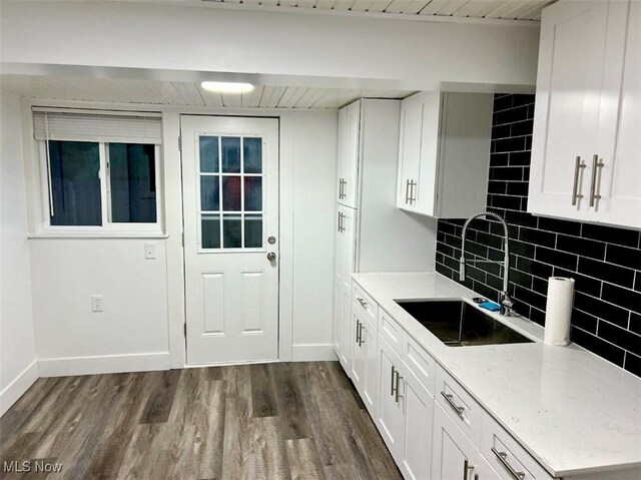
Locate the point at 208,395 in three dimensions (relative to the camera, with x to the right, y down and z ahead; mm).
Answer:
(-812, 1129, 3334)

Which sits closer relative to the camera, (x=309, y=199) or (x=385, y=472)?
(x=385, y=472)

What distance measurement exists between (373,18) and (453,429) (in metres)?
1.61

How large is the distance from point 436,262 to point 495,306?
894mm

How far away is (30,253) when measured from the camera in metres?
3.41

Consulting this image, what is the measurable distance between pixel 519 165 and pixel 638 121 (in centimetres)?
103

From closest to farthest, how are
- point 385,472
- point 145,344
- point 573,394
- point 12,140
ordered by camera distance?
point 573,394 < point 385,472 < point 12,140 < point 145,344

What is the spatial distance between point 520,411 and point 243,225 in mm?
2689

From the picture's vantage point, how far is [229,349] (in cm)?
383

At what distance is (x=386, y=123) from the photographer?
3129 mm

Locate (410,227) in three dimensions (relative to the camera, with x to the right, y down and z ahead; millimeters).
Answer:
(639, -86, 3268)

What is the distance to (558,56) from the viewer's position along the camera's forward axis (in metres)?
1.64

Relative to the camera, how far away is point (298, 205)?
12.2 ft

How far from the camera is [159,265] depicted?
142 inches

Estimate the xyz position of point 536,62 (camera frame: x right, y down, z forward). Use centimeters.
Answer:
(91, -75, 194)

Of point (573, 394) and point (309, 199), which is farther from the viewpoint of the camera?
point (309, 199)

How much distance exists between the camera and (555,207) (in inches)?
64.9

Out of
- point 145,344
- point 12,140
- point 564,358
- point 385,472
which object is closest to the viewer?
point 564,358

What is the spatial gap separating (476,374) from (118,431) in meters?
2.30

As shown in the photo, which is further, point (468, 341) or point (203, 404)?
point (203, 404)

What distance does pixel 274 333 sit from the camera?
3.88 meters

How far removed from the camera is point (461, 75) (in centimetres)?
189

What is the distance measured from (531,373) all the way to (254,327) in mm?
2545
